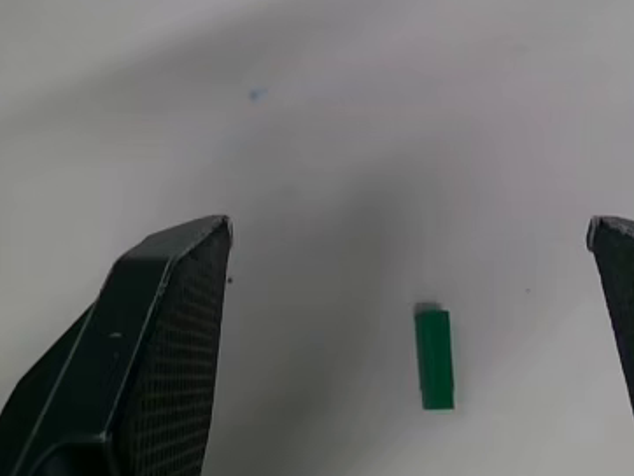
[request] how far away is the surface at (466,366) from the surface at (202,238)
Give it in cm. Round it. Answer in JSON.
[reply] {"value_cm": 16}
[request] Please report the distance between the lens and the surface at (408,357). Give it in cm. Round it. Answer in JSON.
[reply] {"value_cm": 23}
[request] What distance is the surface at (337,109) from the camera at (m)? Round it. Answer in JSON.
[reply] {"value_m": 0.26}
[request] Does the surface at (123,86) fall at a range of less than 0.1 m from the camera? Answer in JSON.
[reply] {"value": false}
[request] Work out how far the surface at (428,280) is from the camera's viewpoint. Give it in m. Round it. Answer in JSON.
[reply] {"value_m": 0.24}
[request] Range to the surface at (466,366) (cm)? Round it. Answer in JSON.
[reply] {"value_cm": 23}
